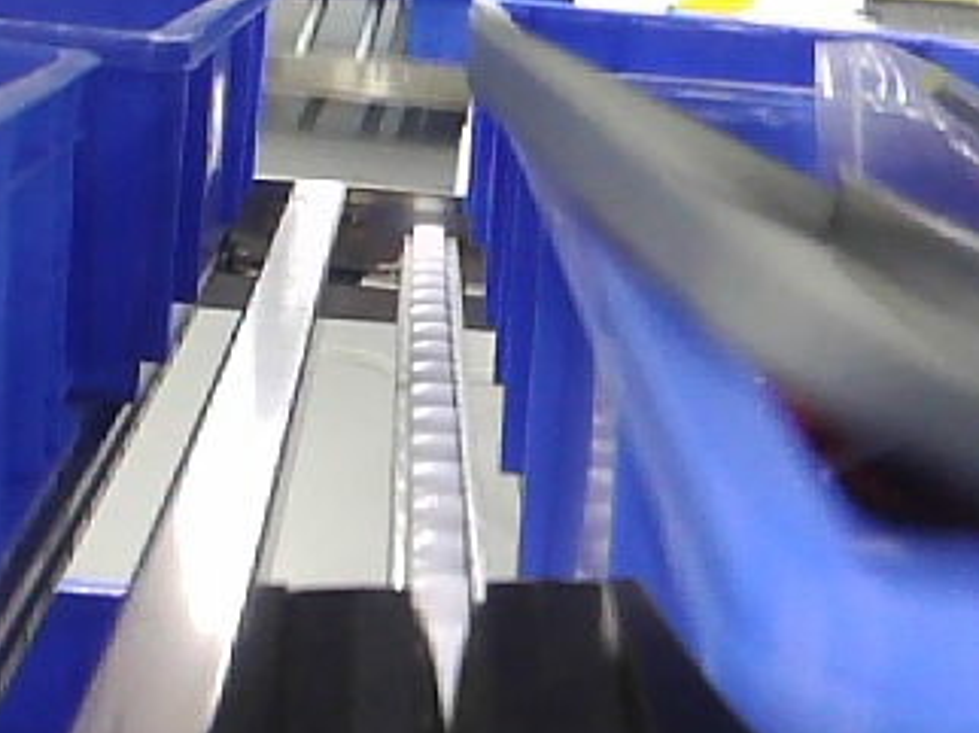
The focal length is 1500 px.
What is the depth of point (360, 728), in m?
0.098
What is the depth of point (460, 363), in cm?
78.3
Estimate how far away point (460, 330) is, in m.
0.824
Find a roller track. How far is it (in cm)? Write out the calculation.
Position in the image: (433, 421)
Endpoints: (393, 471), (472, 471)
Size in the image = 472 − 393 = 79 px
Physical size ≈ 3.4 cm
Depth = focal length × physical size / size in the image = 1500 × 3.4 / 79 = 64.6 cm
